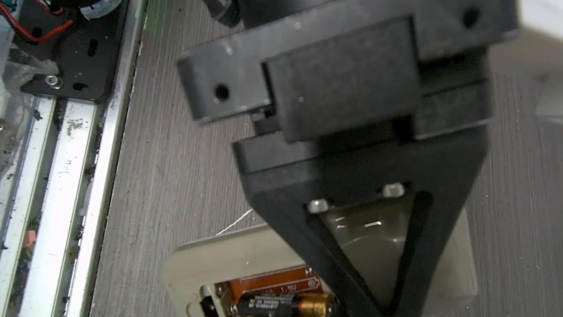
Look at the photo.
When the battery at (259, 304) is moved to the remote control at (231, 255), is the motion up or down in the image?
a) up
b) down
Answer:
a)
quick one: does the remote control at (231, 255) have to move left or right to line up with the gripper?
a) left
b) right
Answer:
b)
Which side of the jaws is the battery at (259, 304) on in the picture, left or right?
a) right
b) left
Answer:
b)
